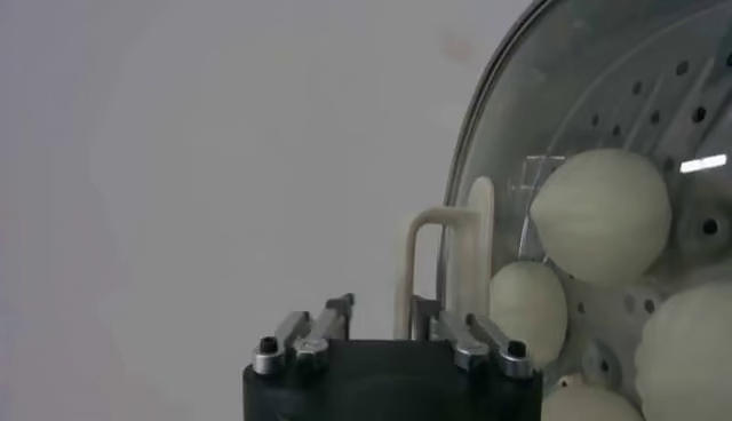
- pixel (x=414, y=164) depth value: 0.566 metres.
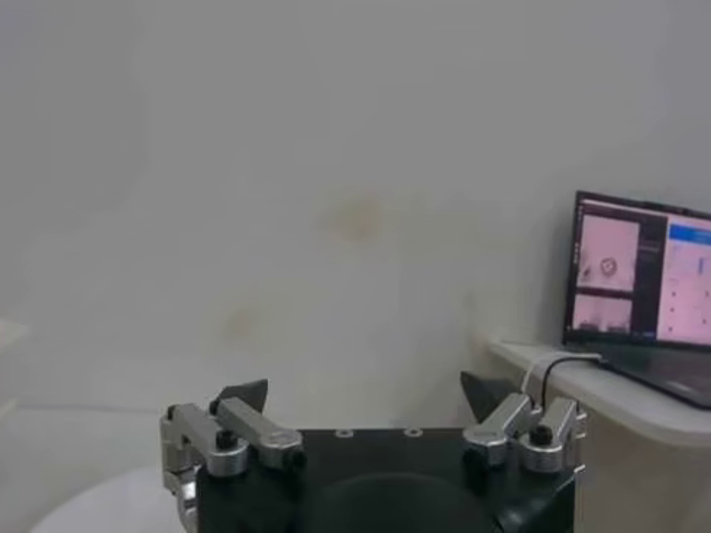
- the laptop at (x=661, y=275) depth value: 0.804 metres.
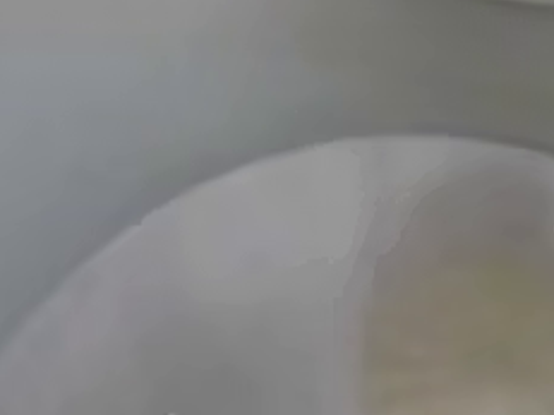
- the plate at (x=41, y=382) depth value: 0.255 metres.
